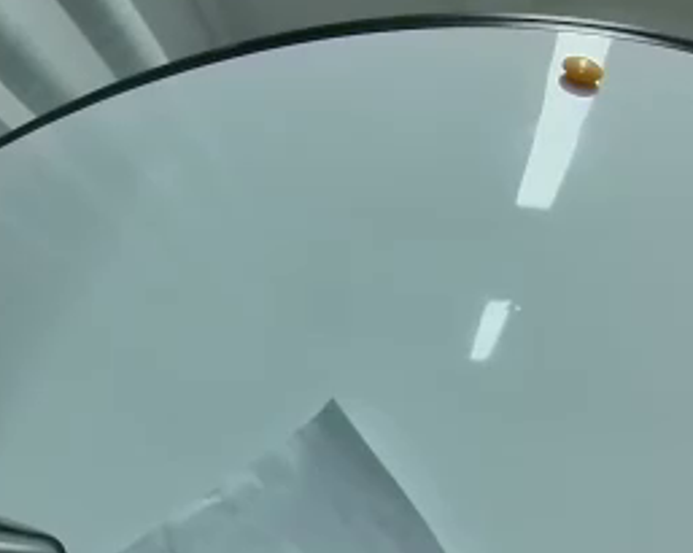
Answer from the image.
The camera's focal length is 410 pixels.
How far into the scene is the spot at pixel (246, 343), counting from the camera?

0.220 m

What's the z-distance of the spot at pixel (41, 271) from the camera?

0.291 m

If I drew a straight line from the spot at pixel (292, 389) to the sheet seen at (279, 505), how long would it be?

0.059 m

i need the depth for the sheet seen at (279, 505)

0.170 m

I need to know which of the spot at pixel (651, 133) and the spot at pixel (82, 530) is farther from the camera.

The spot at pixel (651, 133)

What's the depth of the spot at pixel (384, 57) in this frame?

0.332 m

